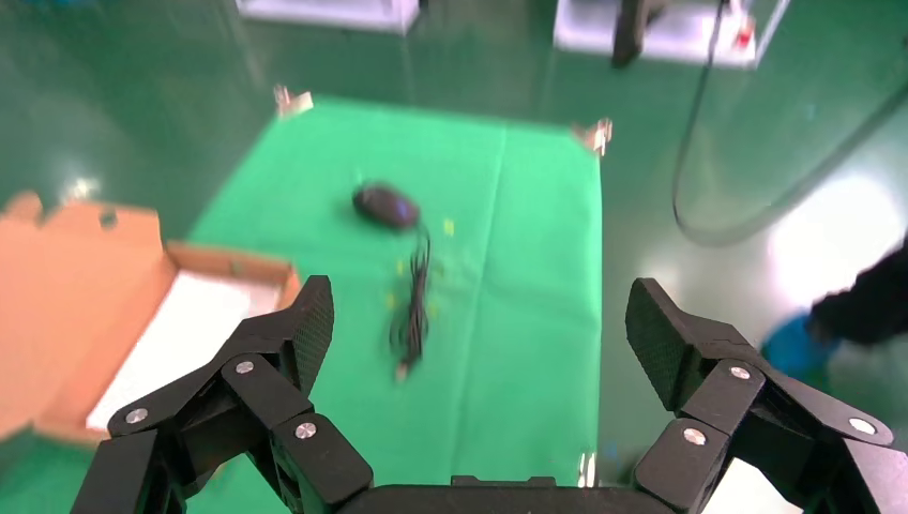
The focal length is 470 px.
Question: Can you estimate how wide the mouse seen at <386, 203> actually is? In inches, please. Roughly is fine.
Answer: The mouse seen at <386, 203>: about 2 in.

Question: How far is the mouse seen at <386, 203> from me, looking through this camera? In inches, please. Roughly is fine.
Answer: It's roughly 27 in from the lens.

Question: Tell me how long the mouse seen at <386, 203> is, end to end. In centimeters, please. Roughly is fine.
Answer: 10 cm or so.

